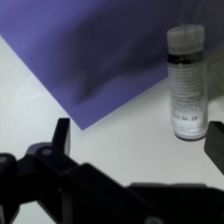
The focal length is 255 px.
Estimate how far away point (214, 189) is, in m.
0.10
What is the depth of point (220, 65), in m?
0.19
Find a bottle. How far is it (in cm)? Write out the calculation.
Position in the image: (188, 88)
Edges: (185, 24), (190, 141)
Size in the image = √((190 - 185)² + (141 - 24)²) = 117 px
Physical size ≈ 8.1 cm
Depth = focal length · physical size / size in the image = 255 · 8.1 / 117 = 17.7 cm
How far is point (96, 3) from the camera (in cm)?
17.0
